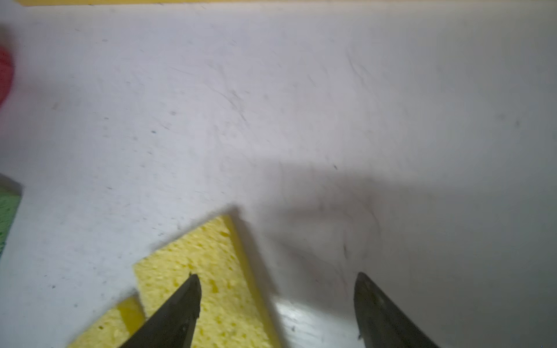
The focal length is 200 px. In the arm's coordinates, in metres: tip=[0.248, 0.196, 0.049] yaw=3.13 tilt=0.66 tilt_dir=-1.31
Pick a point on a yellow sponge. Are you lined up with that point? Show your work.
Yellow sponge: pixel (207, 253)
Spot straight below the gripper: (287, 260)
Offset right in the picture ~ -0.050 m
Offset up in the picture ~ 0.005 m
Picture right, in the arm's axes = (cos(yaw), sin(yaw)) = (cos(3.13), sin(3.13)) = (-1.000, 0.012)
Picture up, in the arm's axes = (-sin(yaw), cos(yaw)) = (-0.012, -1.000)
Move = offset right * picture right + offset up * picture up = -0.050 * (-1.000, 0.012) + 0.005 * (-0.012, -1.000) = (0.050, -0.006) m
Target = tip + move = (0.248, 0.196) + (0.050, -0.006) = (0.298, 0.190) m
Length of the move = sqrt(0.050**2 + (-0.006)**2) = 0.050 m
Lined up (within 0.02 m)? 0.050 >= 0.02, so no
